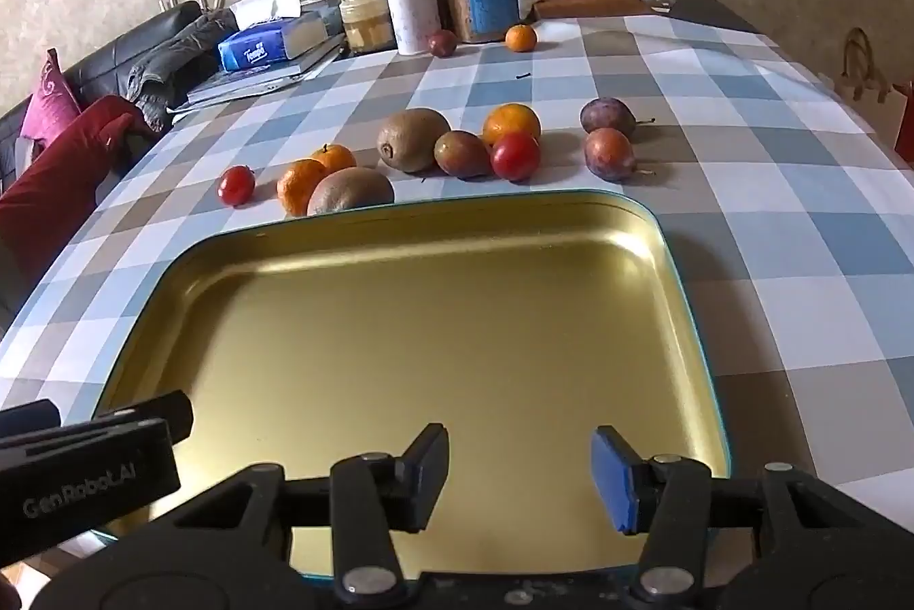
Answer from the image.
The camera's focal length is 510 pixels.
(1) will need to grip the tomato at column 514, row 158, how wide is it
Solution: 3.4 centimetres
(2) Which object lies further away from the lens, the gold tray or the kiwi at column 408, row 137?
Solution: the kiwi
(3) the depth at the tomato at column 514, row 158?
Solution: 34.4 centimetres
